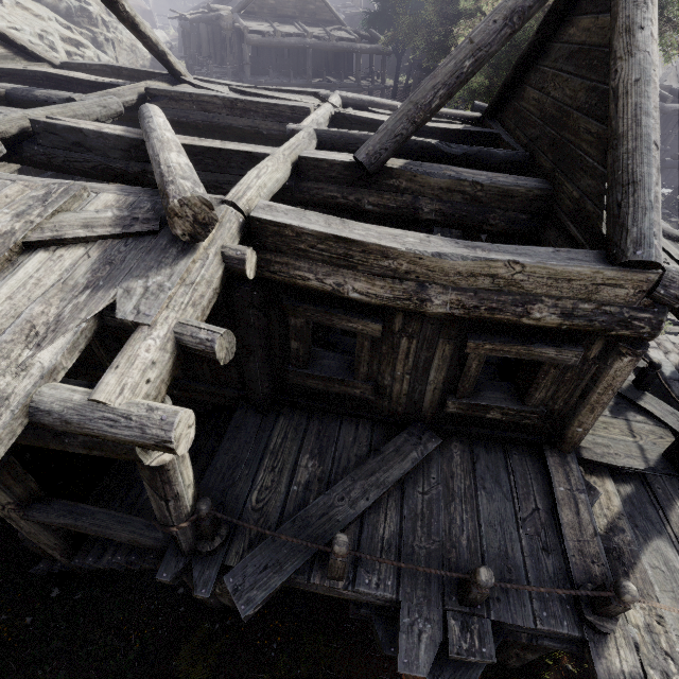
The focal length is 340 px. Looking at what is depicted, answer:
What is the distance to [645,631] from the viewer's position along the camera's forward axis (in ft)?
13.0

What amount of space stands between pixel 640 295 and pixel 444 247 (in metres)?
2.10

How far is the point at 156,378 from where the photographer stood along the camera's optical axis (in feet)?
8.59

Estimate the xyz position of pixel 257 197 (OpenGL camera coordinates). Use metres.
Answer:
(-1.01, 1.74, -4.16)

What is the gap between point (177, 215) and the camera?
3.02 meters

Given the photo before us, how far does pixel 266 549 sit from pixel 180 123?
1026cm

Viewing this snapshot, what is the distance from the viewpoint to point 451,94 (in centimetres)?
505

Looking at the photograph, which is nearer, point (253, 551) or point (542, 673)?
point (253, 551)

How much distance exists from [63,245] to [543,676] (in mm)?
9233

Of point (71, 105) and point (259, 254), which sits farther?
point (71, 105)

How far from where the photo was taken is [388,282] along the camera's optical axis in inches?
155

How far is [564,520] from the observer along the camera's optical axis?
458cm

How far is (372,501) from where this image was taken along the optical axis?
4547 mm

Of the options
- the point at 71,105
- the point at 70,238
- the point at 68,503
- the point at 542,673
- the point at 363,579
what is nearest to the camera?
the point at 70,238

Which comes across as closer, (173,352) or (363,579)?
(173,352)

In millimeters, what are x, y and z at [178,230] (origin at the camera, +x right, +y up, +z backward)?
(-1469, 994, -3104)

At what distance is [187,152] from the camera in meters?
5.68

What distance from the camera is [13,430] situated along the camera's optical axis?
7.45 ft

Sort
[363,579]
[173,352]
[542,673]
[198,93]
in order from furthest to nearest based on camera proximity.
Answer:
[198,93] > [542,673] > [363,579] > [173,352]

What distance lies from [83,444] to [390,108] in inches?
435

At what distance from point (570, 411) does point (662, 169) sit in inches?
1086

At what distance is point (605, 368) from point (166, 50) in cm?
1227

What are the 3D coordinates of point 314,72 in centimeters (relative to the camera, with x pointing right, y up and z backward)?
(-199, 2129, -2709)
